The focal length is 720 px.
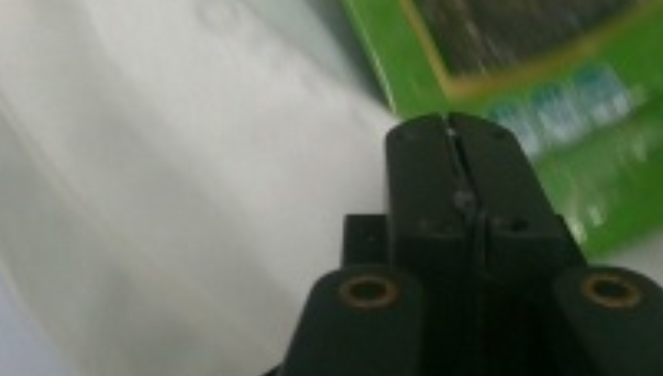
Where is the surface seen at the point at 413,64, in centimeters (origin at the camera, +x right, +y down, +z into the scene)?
(1.7, -2.6, 14.7)

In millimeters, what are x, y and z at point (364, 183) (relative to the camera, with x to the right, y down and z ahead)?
(7, -1, 146)

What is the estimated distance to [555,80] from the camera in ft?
0.467

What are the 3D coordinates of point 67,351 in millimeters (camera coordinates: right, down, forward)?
(-62, 38, 177)

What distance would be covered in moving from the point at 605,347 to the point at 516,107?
0.086 meters

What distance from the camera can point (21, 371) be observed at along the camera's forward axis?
179 millimetres

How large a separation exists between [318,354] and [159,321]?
113 mm

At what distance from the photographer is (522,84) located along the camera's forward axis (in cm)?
14.3

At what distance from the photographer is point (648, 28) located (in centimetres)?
14.2

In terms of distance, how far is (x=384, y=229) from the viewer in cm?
9.3

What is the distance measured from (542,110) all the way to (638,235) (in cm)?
3.5

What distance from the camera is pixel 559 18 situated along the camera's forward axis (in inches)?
5.73

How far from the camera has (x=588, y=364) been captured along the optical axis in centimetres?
6.2

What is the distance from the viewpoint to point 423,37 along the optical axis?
148mm

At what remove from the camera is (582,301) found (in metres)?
0.069
